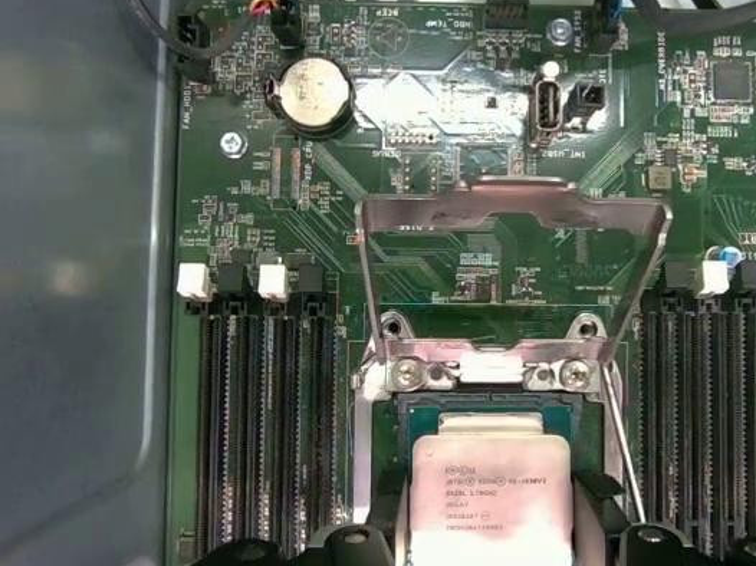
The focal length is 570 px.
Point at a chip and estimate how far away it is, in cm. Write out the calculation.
Position in the image: (729, 75)
Edge pixels: (713, 81), (750, 81)
Span in the image = 750 - 713 = 37 px
True span ≈ 1.1 cm
Distance = focal length × true span / span in the image = 570 × 1.1 / 37 = 16.9 cm
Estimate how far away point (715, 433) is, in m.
0.16
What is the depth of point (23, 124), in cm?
10.7
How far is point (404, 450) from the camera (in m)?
0.16
